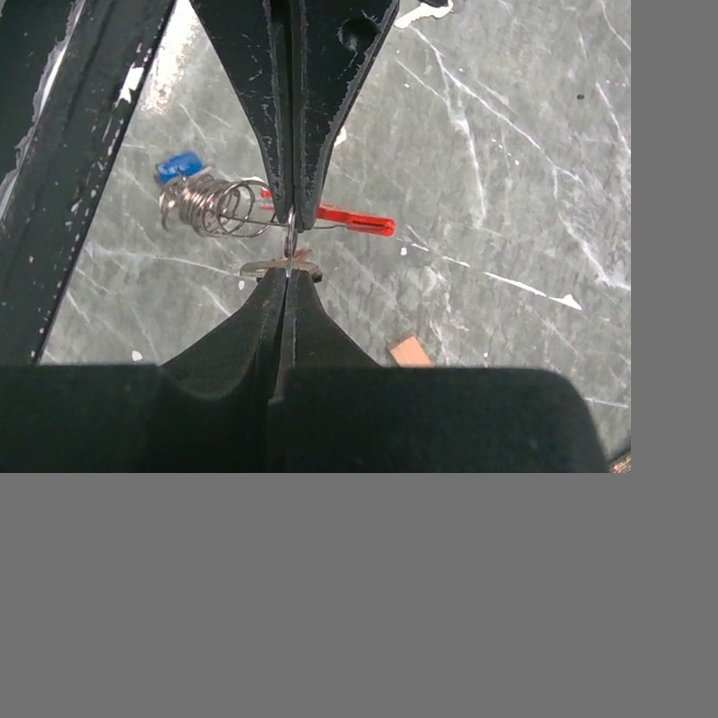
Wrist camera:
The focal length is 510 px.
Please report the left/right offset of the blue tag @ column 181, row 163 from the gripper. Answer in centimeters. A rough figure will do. left by 10 centimeters
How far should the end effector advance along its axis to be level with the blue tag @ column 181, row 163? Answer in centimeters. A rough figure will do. about 22 centimeters
